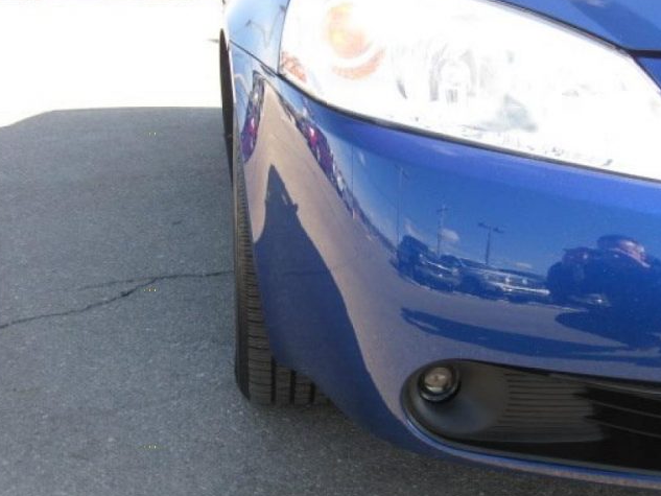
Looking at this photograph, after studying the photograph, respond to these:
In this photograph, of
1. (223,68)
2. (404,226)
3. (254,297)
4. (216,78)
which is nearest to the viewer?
(404,226)

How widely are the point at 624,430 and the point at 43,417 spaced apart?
1460 millimetres

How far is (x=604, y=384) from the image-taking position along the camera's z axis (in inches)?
55.2

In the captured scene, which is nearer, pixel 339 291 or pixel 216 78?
pixel 339 291

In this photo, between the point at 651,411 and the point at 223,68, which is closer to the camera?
the point at 651,411

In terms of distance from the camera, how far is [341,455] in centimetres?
212

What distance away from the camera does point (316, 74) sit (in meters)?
1.55

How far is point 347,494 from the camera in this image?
1979 millimetres

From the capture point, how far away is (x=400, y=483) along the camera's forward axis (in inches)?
79.6

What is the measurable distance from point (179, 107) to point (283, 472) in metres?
4.97

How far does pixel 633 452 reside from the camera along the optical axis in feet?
4.84

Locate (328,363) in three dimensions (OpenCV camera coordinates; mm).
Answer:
(-4, 212, 1610)

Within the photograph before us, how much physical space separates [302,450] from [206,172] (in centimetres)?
274

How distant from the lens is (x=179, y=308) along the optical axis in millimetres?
2956

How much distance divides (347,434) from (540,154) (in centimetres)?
107

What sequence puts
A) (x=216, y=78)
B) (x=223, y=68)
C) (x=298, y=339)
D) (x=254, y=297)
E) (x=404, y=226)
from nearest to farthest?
1. (x=404, y=226)
2. (x=298, y=339)
3. (x=254, y=297)
4. (x=223, y=68)
5. (x=216, y=78)

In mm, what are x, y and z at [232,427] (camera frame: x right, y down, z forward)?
(-246, 451, 2216)

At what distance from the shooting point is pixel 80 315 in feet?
9.45

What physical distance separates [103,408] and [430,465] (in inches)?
33.7

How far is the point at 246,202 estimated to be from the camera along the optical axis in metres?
1.90

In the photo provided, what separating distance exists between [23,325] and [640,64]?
2.11 meters

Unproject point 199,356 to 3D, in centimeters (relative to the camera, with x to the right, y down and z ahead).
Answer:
(-38, 32, 260)

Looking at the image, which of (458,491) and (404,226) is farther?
(458,491)
